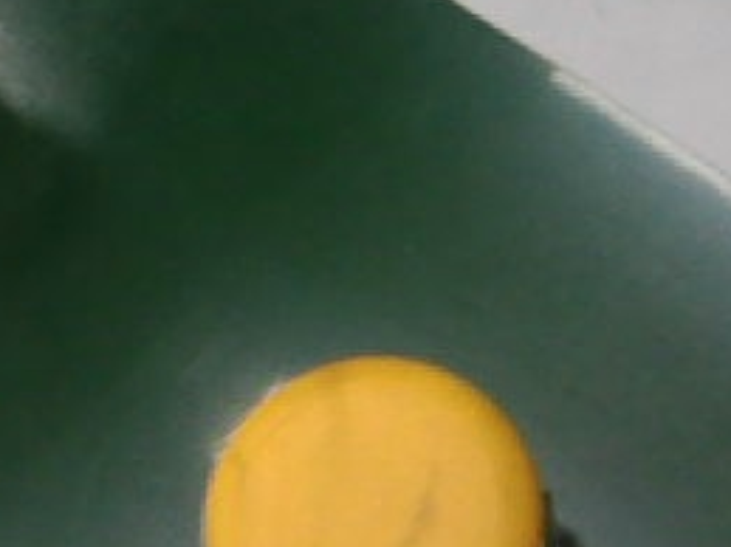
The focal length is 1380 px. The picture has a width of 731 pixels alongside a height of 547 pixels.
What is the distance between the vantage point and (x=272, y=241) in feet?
0.79

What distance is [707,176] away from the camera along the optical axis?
0.755 ft

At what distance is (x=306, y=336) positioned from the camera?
0.763 ft

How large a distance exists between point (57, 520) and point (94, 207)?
0.194 feet

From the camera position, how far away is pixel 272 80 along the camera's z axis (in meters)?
0.26

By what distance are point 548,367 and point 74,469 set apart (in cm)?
8.1

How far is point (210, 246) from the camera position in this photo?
24.4 centimetres

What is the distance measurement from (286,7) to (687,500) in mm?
116

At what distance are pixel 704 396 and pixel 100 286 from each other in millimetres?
104

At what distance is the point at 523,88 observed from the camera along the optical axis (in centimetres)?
24.3

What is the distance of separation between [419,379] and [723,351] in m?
0.07

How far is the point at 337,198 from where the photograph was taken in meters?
0.24

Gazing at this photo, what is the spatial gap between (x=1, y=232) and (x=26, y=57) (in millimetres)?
38

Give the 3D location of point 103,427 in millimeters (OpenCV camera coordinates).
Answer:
(-45, 26, 233)

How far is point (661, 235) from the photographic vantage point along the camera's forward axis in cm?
22.7

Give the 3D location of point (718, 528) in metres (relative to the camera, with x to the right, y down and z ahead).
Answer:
(0.051, 0.037, 0.207)

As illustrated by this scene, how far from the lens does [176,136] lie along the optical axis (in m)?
0.26

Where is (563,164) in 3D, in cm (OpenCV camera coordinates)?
(3.2, -1.8, 23.6)
